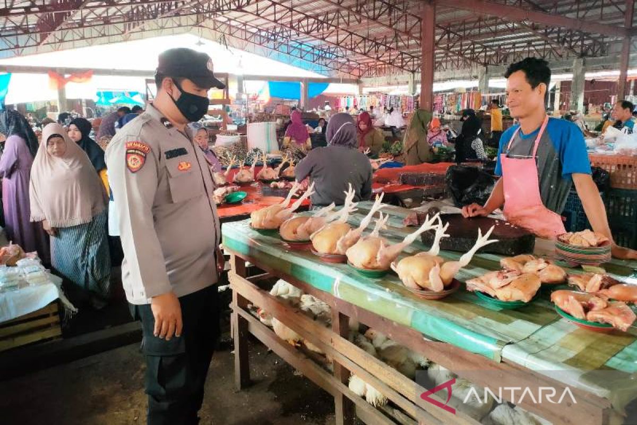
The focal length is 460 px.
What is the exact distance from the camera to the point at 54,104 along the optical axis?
1852 centimetres

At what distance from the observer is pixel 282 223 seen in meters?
2.28

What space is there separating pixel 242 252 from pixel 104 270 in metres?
2.32

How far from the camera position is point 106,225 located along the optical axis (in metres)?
4.21

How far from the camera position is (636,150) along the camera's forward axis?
13.6 feet

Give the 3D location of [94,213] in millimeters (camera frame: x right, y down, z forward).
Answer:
(-1975, 7, 4070)

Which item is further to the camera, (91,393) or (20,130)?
(20,130)

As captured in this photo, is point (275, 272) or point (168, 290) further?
point (275, 272)

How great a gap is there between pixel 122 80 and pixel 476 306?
18230 mm

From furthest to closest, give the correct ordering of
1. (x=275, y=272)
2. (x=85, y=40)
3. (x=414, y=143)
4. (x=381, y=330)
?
(x=85, y=40), (x=414, y=143), (x=275, y=272), (x=381, y=330)

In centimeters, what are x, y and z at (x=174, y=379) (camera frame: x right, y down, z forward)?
(-58, 67, 187)

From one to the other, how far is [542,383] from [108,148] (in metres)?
1.57

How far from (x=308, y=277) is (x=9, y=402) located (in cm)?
229

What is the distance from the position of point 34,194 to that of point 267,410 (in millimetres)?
2817

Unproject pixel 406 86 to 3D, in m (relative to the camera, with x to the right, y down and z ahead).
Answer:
(4.58, -6.53, 23.95)

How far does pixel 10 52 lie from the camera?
57.5 feet

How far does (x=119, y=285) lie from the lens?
430cm

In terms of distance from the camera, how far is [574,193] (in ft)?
13.6

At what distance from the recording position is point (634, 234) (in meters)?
4.02

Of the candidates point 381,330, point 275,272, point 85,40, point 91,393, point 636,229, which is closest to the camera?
point 381,330

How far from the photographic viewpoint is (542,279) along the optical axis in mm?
1505

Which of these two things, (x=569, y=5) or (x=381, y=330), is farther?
(x=569, y=5)

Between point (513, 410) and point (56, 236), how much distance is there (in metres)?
3.87
